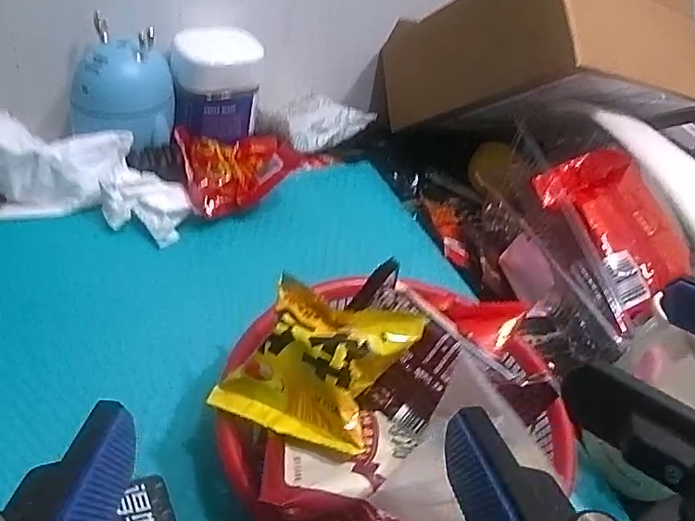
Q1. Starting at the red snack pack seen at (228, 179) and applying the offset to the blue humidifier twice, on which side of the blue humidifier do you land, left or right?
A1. left

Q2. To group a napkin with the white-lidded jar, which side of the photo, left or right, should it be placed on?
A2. left

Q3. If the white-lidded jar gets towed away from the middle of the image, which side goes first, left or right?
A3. left

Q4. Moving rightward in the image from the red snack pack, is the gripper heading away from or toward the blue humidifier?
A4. away from

